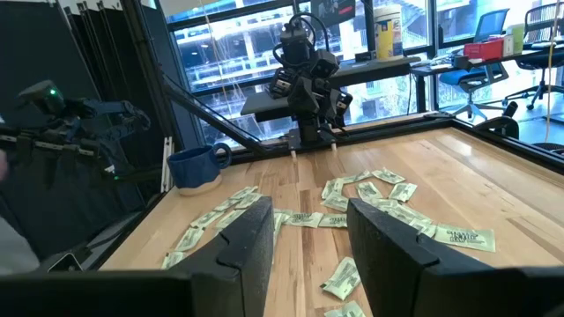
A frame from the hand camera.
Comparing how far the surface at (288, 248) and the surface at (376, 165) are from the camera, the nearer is the surface at (288, 248).
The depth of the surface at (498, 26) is 2.696m.
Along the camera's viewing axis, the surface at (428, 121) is 0.777m out.
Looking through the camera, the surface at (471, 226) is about 0.370m away.
